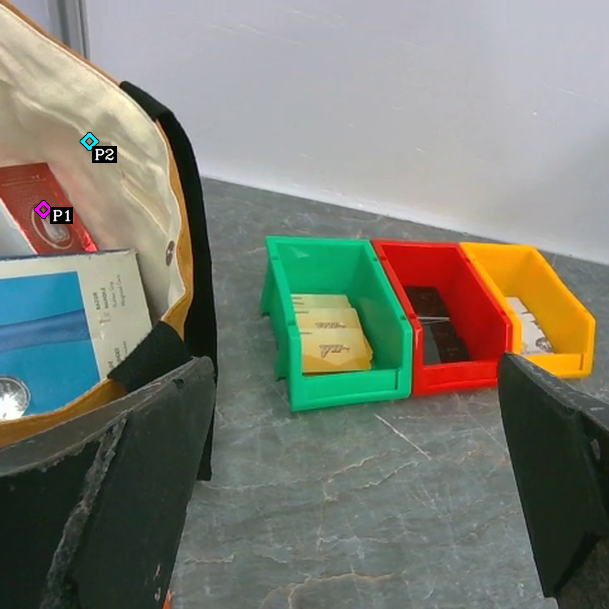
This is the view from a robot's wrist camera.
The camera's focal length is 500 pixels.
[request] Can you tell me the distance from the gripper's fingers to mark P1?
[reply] 320 mm
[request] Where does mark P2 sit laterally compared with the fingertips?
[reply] Left: 167 mm
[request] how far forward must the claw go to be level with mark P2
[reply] 196 mm
